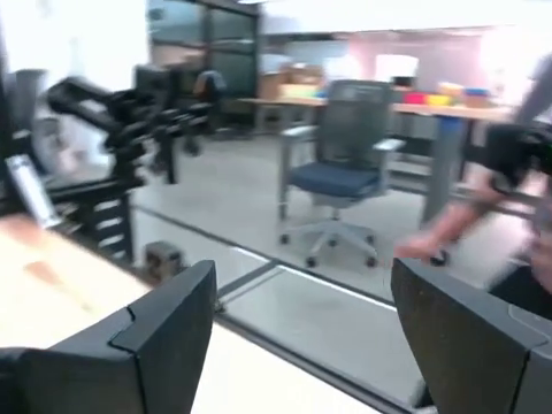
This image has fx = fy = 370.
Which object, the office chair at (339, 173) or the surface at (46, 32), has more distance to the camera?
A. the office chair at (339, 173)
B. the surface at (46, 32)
B
